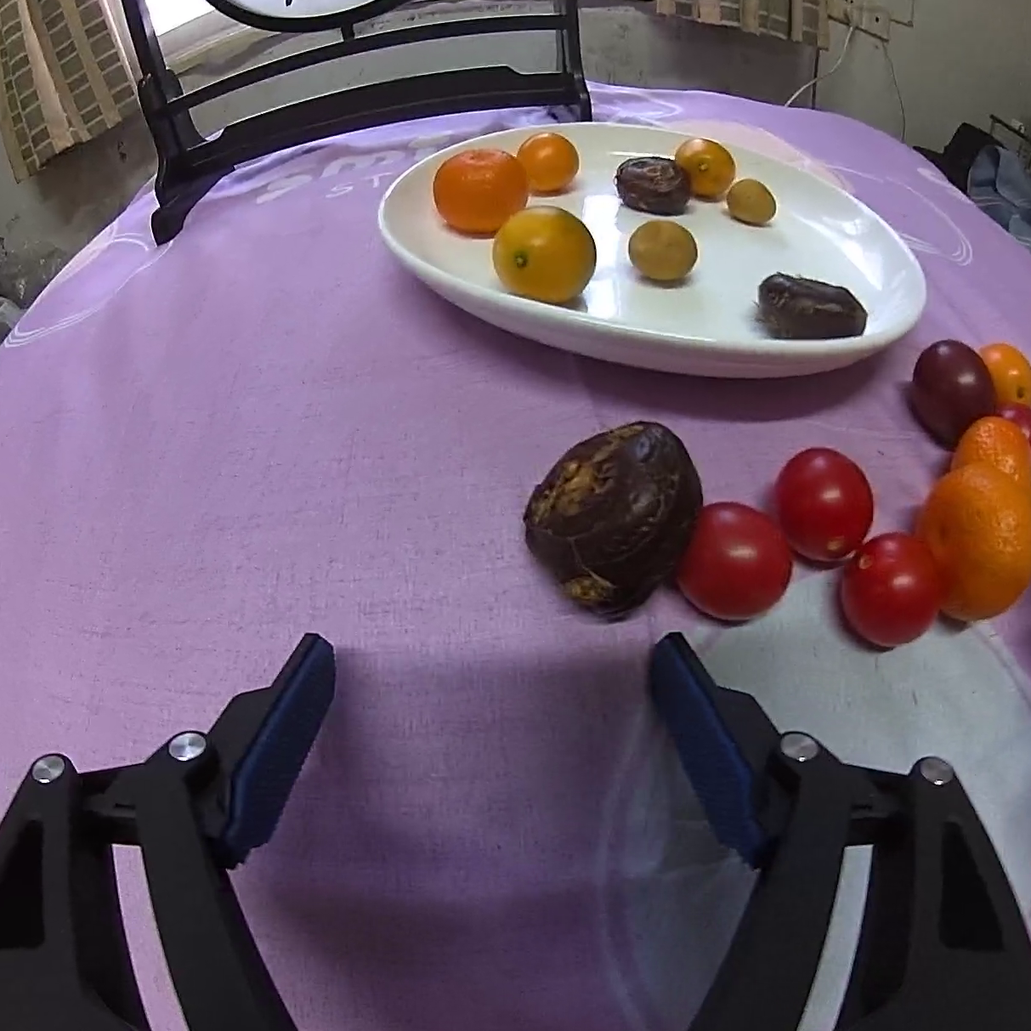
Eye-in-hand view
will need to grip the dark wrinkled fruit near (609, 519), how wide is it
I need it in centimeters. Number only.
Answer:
4.3
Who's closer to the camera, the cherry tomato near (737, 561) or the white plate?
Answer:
cherry tomato
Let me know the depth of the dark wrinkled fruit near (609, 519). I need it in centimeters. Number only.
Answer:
10.9
